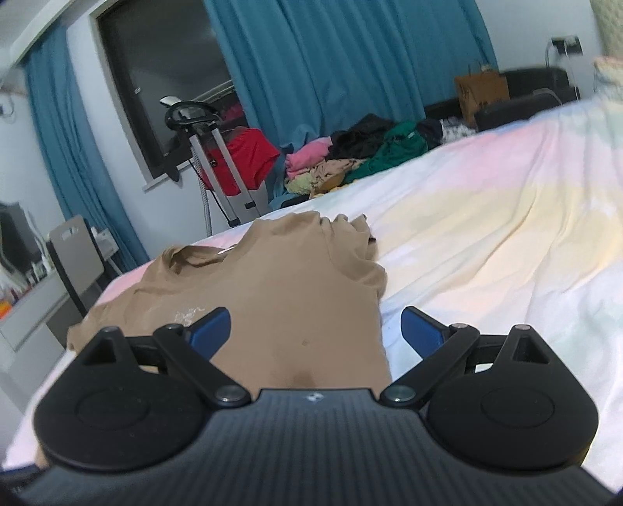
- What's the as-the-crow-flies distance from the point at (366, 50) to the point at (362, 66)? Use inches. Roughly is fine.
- ~4 in.
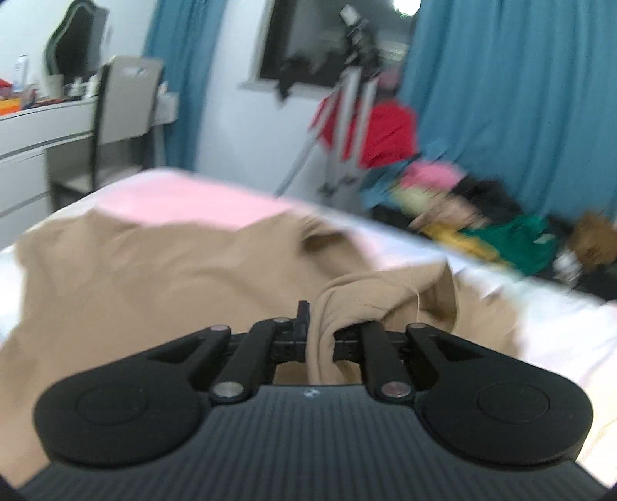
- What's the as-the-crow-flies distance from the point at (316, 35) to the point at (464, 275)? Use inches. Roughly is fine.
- ~59 in.
